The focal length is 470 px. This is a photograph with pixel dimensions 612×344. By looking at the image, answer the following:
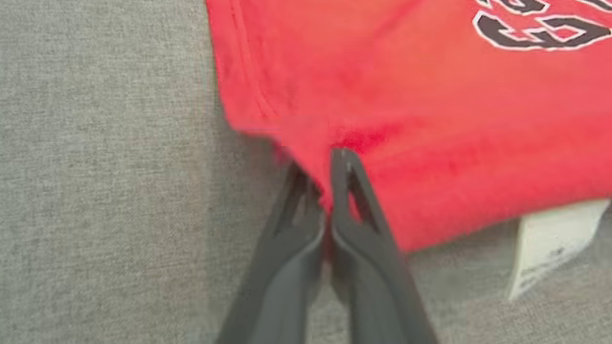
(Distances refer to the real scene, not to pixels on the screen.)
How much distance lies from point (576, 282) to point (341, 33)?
0.514 ft

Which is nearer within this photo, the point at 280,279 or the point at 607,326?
the point at 280,279

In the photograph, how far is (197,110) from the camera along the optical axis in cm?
19.9

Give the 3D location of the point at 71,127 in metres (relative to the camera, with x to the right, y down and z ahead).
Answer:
(-0.091, -0.018, 0.181)

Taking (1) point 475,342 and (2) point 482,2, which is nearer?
(1) point 475,342

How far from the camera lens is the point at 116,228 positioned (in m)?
0.17

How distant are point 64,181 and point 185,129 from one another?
0.161 feet

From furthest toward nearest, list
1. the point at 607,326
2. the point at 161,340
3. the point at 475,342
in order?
the point at 607,326 > the point at 475,342 > the point at 161,340

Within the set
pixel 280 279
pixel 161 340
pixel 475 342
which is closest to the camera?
pixel 280 279

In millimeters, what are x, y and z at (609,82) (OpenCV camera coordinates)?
(149, -44, 223)

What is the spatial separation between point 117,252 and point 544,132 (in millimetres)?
165

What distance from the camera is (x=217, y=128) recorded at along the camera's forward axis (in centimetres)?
19.8

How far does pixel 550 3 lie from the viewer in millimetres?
289

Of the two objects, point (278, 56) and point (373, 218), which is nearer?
point (373, 218)

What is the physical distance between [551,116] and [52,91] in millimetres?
203

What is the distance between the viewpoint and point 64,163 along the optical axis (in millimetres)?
173

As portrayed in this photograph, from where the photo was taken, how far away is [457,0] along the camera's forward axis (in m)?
0.26

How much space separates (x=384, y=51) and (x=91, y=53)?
130 mm

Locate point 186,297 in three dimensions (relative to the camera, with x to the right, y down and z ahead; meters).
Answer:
(-0.040, 0.042, 0.163)

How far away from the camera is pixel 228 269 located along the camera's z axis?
17.1cm

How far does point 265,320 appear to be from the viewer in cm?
6.6

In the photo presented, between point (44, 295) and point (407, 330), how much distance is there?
131 millimetres

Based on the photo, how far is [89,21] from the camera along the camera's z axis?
20.8 cm
